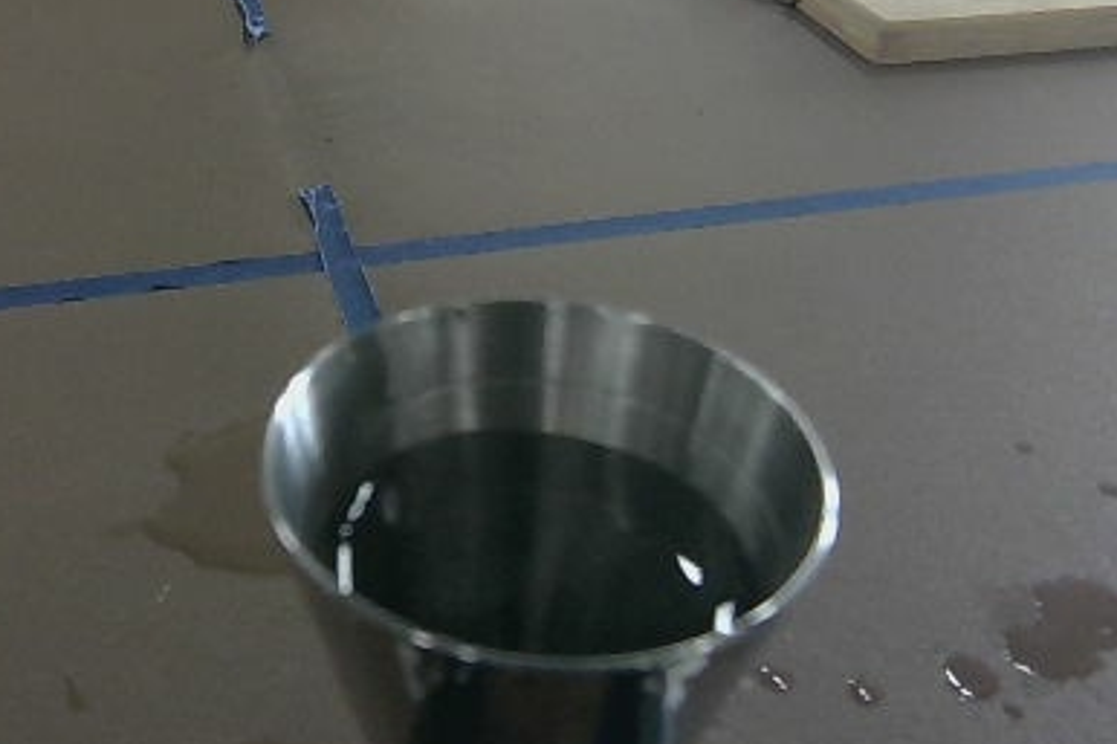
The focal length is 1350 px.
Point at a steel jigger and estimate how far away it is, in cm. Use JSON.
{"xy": [542, 537], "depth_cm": 13.7}
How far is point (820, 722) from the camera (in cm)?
23.3
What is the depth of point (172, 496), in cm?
28.0
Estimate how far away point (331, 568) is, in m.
0.125
